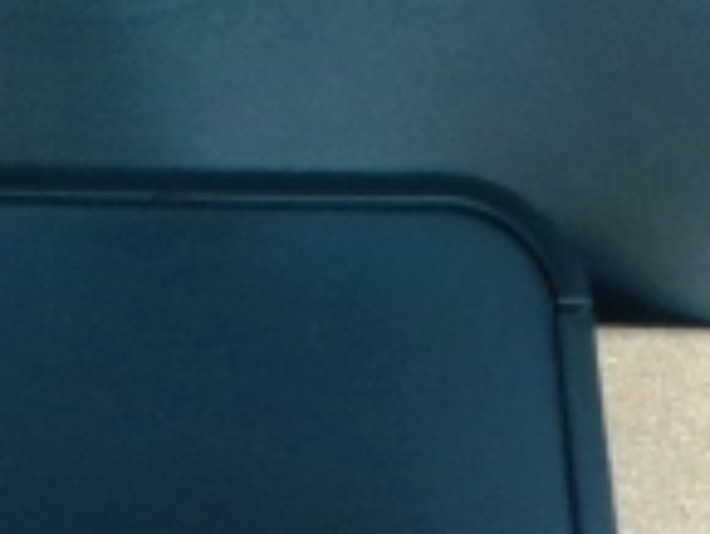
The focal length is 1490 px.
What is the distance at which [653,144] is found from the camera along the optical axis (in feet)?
1.381

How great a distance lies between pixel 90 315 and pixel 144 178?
2.0 centimetres

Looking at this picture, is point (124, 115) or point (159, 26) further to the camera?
point (124, 115)

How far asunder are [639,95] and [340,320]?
222mm

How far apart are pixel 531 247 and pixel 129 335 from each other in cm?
5.4

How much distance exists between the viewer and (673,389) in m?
0.526

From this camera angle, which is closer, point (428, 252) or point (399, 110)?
point (428, 252)

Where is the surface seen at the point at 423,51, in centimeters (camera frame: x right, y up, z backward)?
(1.8, 5.5, -38.1)

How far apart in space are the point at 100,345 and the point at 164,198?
22 millimetres

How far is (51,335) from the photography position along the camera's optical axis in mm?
188

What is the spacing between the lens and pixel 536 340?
19.5 centimetres

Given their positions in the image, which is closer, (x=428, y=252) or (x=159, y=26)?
(x=428, y=252)

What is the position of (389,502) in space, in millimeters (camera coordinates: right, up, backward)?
(4, -29, -185)

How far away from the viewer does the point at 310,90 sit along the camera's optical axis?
0.395m

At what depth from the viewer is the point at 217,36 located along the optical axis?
14.31 inches

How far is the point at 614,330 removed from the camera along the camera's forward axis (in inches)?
20.94

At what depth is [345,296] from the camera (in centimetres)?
19.5

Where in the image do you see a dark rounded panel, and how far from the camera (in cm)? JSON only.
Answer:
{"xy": [124, 502], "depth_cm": 18.1}
